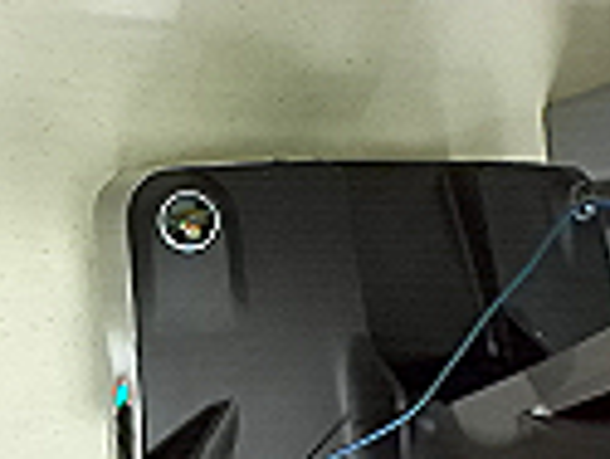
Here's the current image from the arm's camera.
estimated depth of the point at column 139, row 139 = 659 millimetres.
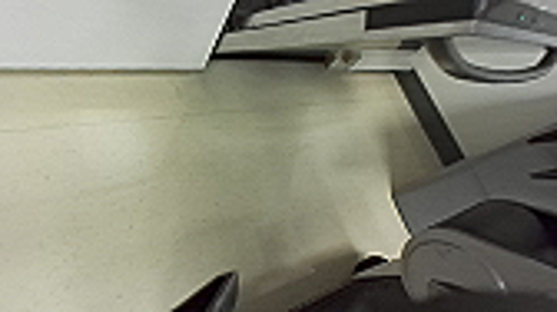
estimated depth of the point at column 203, row 131 = 910 millimetres.
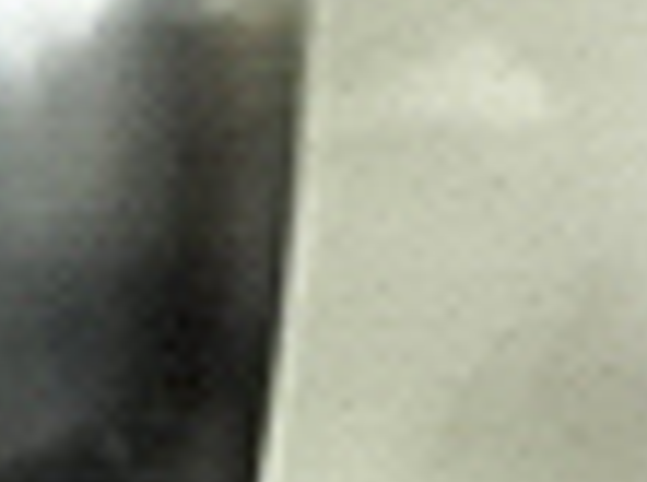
estimated depth of the point at column 99, row 405 = 82 millimetres.
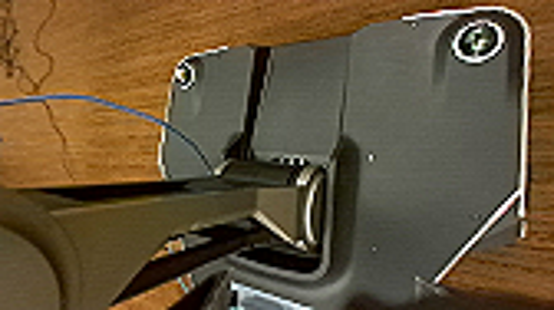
estimated depth of the point at column 285, row 153 = 549 millimetres.
